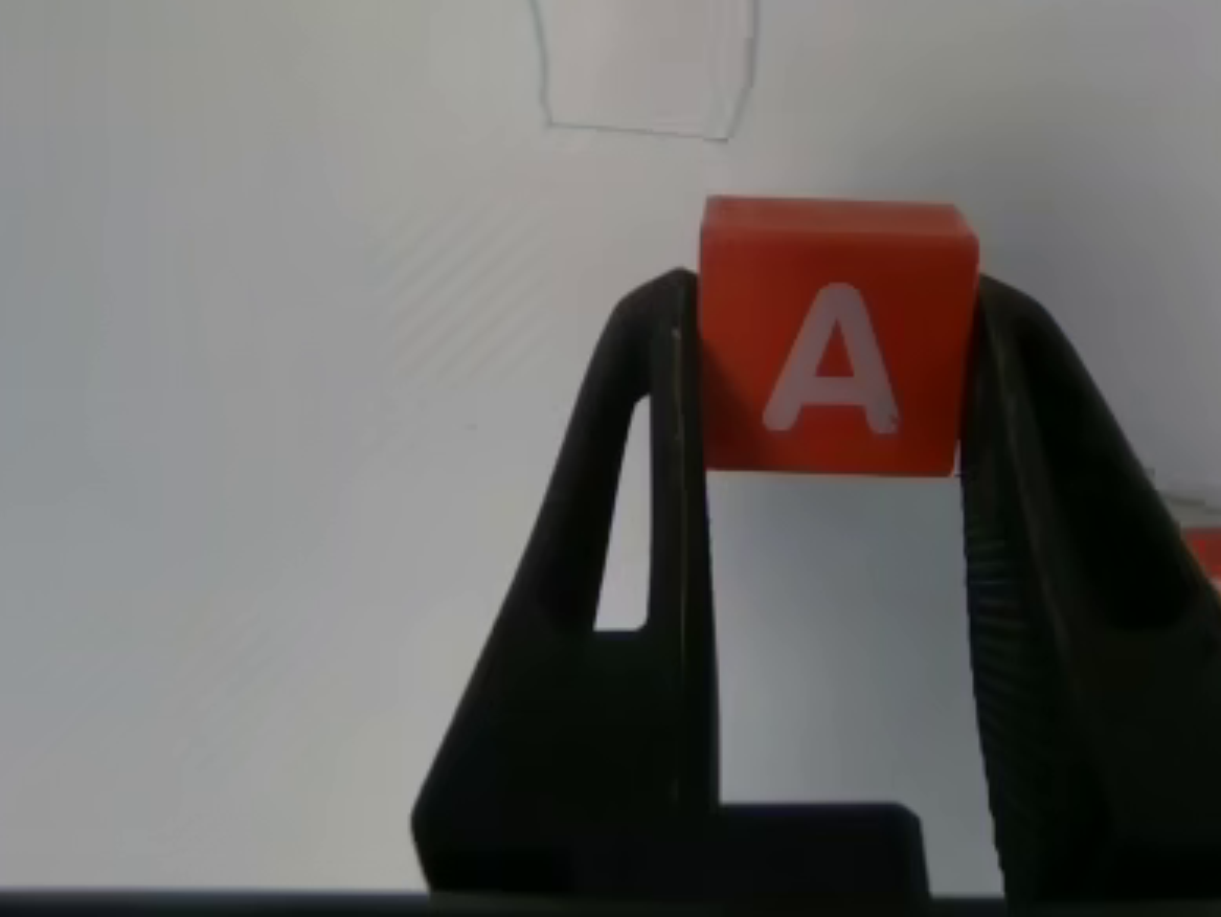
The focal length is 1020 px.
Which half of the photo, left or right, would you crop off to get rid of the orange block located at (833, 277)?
right
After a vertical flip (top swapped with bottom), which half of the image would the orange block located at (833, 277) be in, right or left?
right
